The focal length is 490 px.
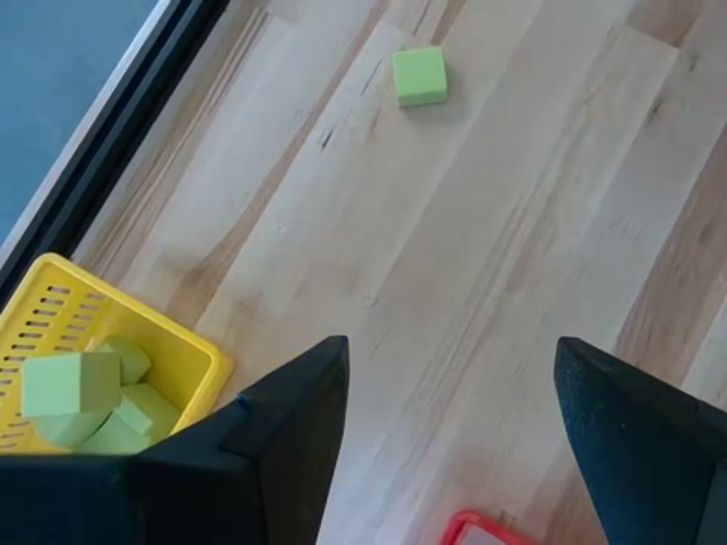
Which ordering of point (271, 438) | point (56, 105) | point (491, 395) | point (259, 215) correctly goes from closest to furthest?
1. point (271, 438)
2. point (491, 395)
3. point (259, 215)
4. point (56, 105)

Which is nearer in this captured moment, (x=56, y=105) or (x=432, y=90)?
(x=432, y=90)

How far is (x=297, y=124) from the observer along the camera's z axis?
1.054 ft

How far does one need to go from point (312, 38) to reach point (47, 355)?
0.251m

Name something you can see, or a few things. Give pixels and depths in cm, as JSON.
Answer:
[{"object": "yellow bin", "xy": [79, 395], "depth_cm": 25.2}]

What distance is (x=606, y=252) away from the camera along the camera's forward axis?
279 millimetres

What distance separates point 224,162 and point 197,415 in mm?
157

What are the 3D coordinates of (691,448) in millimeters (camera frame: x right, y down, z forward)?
(43, 23, 59)

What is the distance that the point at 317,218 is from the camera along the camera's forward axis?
31.0 cm

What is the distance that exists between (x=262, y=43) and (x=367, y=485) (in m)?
0.288

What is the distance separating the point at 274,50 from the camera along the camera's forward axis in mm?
331

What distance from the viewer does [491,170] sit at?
297mm

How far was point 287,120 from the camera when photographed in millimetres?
323

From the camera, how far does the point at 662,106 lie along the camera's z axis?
28.4 centimetres

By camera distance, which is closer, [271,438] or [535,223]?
[271,438]

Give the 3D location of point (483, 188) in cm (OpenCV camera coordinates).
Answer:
(7.4, -5.2, 29.6)

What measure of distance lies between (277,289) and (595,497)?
244 millimetres

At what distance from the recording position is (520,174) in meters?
0.294
